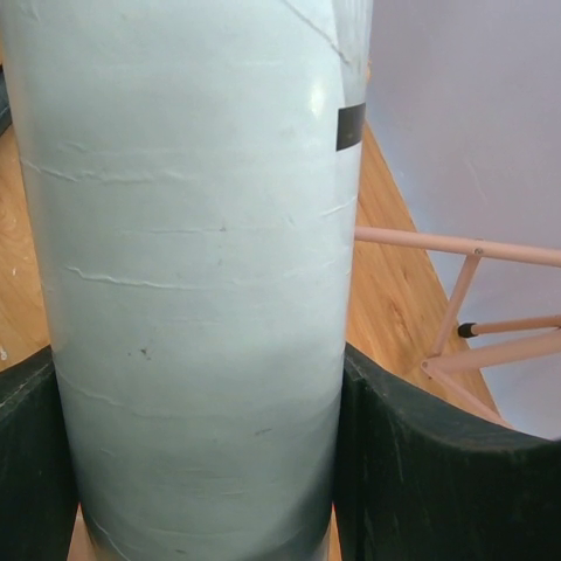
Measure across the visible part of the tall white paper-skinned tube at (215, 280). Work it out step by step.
Actual span ≈ 5.2 cm
Opposite edges: (42, 280), (348, 280)
Span in pixels = 348 - 42 = 306 px
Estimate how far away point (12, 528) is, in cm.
8.7
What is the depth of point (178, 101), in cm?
6.5
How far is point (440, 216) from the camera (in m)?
0.677
